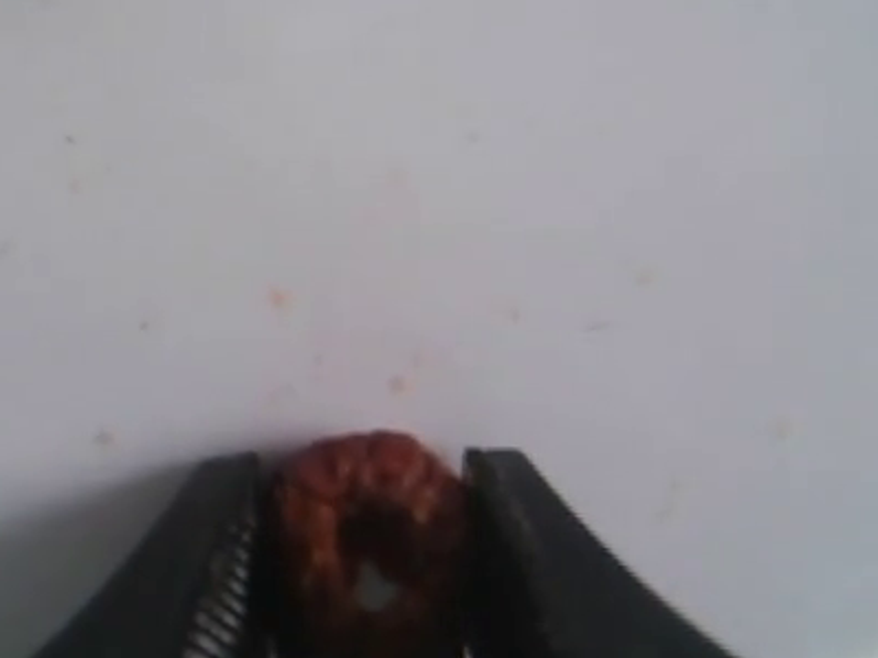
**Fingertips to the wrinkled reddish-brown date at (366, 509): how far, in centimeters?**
1.5 cm from the fingertips.

